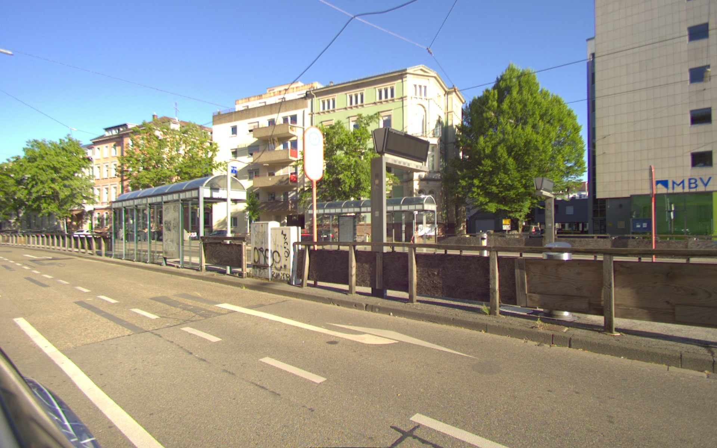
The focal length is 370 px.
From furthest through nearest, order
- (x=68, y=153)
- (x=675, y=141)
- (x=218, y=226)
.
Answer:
(x=68, y=153) → (x=218, y=226) → (x=675, y=141)

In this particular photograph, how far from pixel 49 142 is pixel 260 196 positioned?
1418 inches

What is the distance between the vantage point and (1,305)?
24.4ft

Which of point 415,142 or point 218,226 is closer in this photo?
point 415,142

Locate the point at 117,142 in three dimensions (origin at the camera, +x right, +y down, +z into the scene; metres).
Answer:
(-36.59, -12.07, 57.94)

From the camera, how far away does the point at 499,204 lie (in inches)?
1442

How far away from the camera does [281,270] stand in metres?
8.88

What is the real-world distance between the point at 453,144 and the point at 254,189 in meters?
23.3

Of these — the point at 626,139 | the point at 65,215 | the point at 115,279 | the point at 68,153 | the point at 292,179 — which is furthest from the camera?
the point at 65,215

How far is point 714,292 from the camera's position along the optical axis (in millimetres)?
3978

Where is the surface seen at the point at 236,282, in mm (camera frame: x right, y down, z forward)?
(-2880, 1447, 9219)

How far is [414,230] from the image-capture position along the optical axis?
2016 centimetres

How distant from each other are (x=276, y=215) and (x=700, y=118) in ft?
136

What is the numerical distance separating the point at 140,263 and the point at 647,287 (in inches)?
616

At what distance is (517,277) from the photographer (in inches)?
211

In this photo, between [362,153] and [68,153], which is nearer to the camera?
[362,153]

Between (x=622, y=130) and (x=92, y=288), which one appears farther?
(x=622, y=130)

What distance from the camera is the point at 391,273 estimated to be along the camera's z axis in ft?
22.2

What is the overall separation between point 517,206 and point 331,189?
15.5 meters

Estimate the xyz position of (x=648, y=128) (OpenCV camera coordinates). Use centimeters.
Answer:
(2486, -774, 3140)

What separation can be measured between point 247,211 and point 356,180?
13700 millimetres

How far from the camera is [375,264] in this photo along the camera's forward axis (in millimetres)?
7090

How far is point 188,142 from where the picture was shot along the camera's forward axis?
4502 cm
